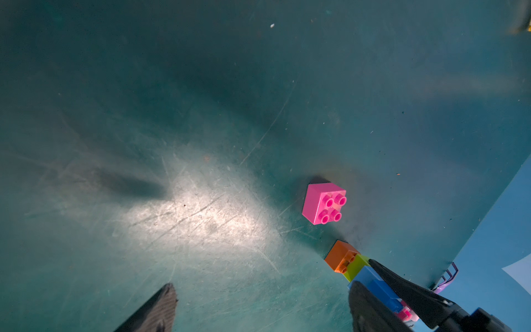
Query: aim check on the loose pink brick at x=323, y=202, tolerance 0.03 metres
Result: No
Query: Which way is the lime green brick at x=356, y=266 from the gripper, left or right?
Result: Right
Query: Along the viewing direction, how far away is the lime green brick at x=356, y=266?
Result: About 0.217 metres
Query: How far away along the pointing direction is the loose pink brick at x=323, y=202 from the gripper fingertips?
Result: About 0.078 metres
